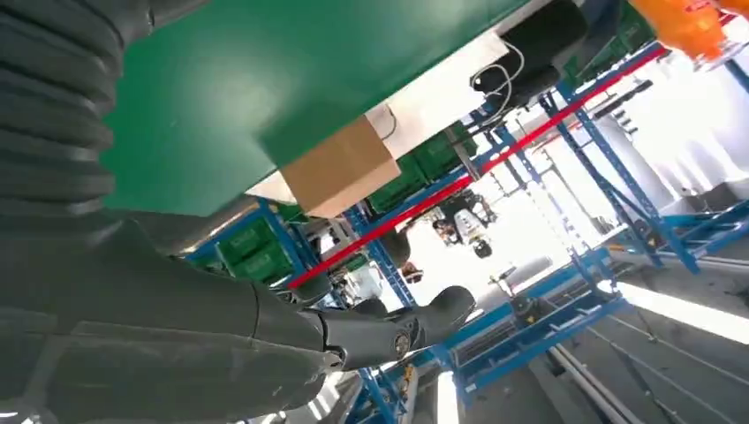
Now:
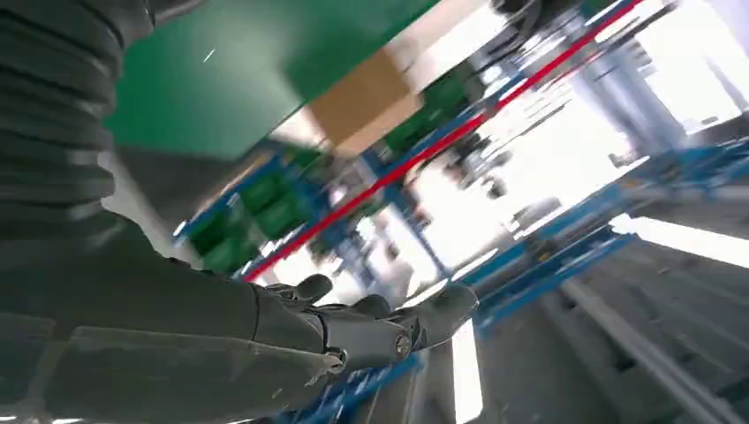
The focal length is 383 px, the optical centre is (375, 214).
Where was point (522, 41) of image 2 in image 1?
[503, 113]
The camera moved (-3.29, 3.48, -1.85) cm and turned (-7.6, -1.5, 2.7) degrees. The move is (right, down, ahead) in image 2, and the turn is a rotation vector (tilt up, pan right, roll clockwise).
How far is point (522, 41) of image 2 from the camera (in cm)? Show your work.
In image 1: (503, 113)
Lens distortion: small
Without the rotation = (503, 113) rotated by (7.6, 1.5, -2.7) degrees = (514, 48)
Parallax in x = 514 - 522 = -8 px, too small to triangulate
Depth: about 86.2 cm
